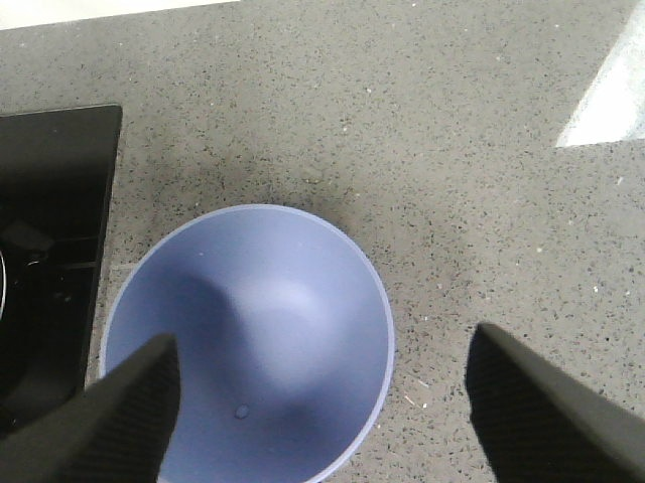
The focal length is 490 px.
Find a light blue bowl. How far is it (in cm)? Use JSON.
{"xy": [274, 306], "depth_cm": 31.8}
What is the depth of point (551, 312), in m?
0.314
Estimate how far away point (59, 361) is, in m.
0.325
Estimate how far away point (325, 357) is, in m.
0.301
